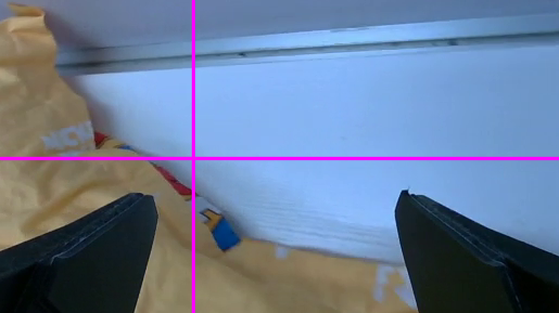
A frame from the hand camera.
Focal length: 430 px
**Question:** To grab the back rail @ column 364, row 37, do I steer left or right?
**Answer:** right

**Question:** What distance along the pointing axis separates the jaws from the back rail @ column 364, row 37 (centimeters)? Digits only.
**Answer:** 30.4

